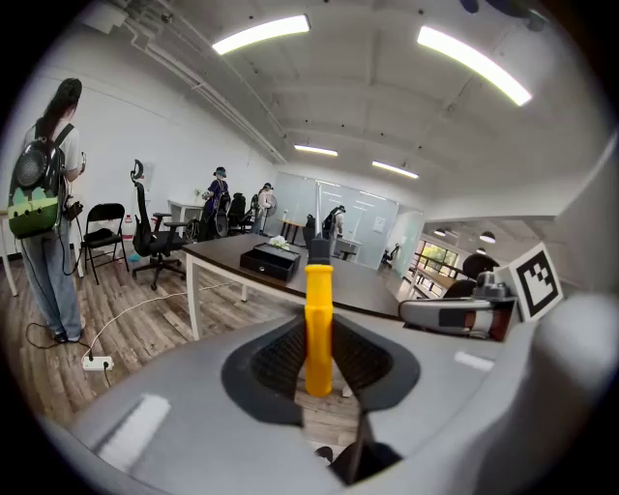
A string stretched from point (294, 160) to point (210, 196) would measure 3.26 meters.
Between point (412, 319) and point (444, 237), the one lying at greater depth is point (444, 237).
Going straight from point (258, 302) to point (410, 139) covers 4.73 meters.
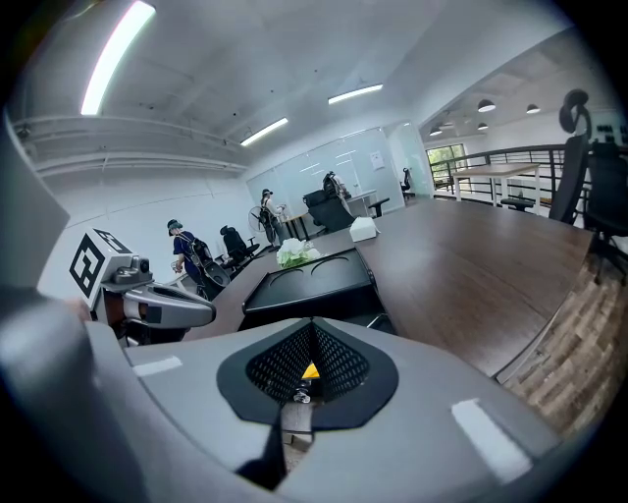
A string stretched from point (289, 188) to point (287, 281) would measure 4.04 meters.
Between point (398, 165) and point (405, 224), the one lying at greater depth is point (398, 165).
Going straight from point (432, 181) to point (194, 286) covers 6.25 meters.
